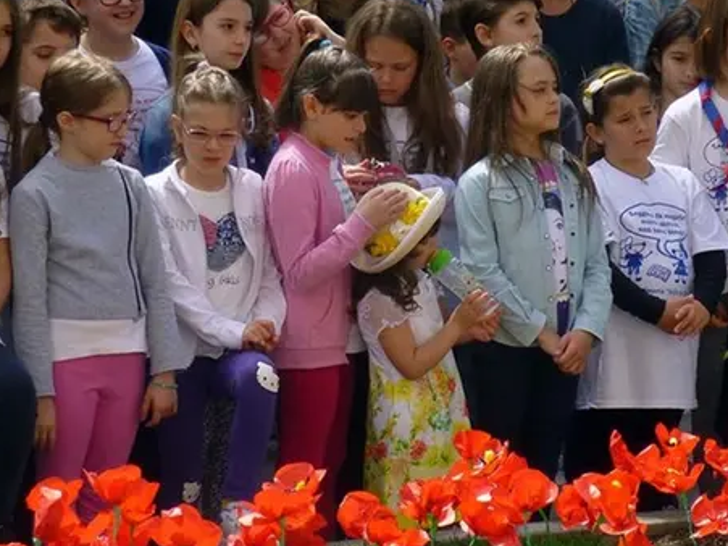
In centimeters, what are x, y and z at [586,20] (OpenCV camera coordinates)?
(82, -93, 831)

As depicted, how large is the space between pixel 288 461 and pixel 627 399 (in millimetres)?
1175

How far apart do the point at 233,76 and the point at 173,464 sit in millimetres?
1267

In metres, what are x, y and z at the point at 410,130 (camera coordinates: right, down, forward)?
(0.15, -0.46, 7.26)

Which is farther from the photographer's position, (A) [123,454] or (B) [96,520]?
(A) [123,454]

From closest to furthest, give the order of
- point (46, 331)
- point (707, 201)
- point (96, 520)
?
1. point (96, 520)
2. point (46, 331)
3. point (707, 201)

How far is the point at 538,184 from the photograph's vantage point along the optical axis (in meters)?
7.11

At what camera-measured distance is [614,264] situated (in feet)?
24.0

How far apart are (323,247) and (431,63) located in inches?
34.0

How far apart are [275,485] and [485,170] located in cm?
238

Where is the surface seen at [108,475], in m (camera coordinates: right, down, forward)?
(-0.53, 0.42, 4.75)

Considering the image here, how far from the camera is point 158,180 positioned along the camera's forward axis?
263 inches

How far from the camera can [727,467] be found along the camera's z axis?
546 centimetres

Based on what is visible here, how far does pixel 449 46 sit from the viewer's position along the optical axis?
7.95m

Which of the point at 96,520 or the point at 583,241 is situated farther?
the point at 583,241

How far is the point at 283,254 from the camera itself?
6764 mm

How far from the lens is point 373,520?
4.82 metres

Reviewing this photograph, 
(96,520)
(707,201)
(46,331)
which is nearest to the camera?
(96,520)

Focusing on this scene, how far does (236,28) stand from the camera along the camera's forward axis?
714 centimetres

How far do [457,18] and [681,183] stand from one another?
1052mm

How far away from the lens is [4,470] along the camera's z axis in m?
6.13

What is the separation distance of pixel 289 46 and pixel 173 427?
158cm
